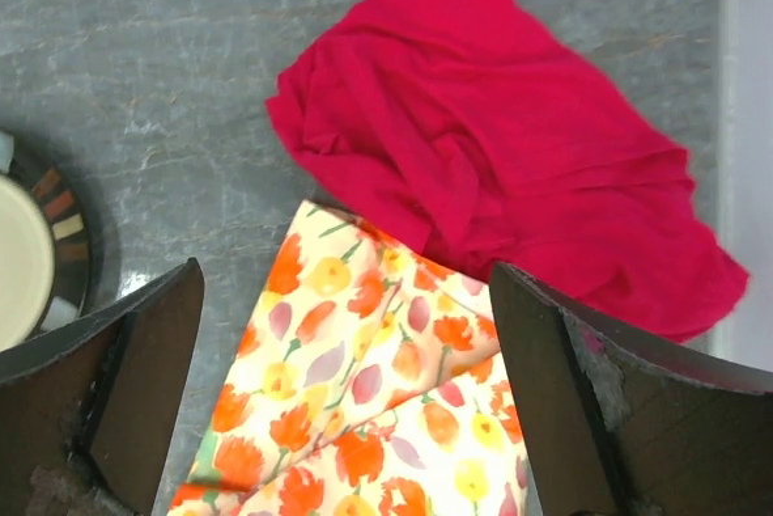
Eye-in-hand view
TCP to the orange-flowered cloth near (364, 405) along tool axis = 49 mm.
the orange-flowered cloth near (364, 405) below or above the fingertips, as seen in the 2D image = Below.
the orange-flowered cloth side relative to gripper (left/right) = Right.
